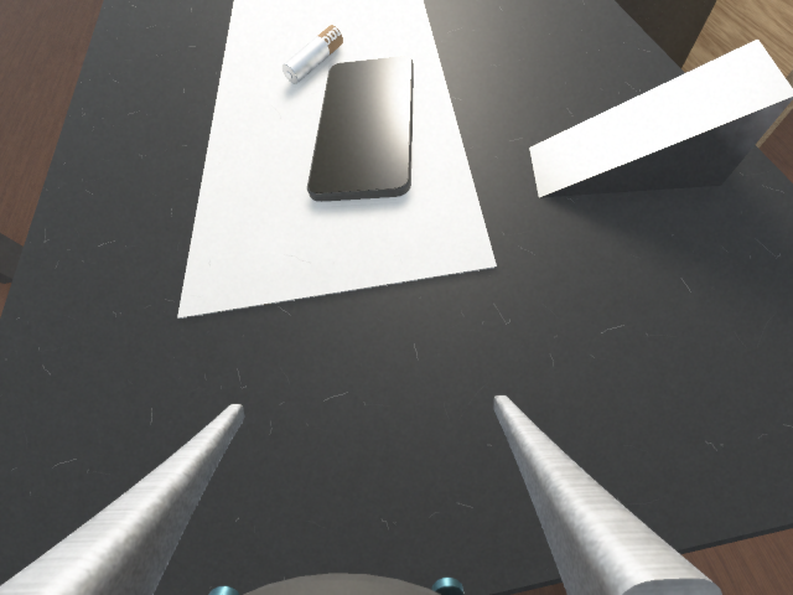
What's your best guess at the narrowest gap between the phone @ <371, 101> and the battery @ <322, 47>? Approx. 17 millimetres.
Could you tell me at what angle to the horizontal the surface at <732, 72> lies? Approx. 29°.
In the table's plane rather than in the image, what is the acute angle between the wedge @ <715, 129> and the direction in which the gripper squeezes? Approx. 3°.
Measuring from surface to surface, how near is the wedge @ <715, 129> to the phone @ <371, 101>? Approx. 85 millimetres.
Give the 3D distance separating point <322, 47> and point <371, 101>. Approx. 88 millimetres.
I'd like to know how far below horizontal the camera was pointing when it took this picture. Approx. 61°.
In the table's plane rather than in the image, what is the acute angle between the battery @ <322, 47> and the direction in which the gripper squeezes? Approx. 52°.
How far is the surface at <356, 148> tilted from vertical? Approx. 90°.
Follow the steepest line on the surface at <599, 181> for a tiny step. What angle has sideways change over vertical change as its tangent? Approx. 0°.
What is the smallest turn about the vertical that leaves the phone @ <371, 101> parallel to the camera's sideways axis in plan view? Approx. 88°.
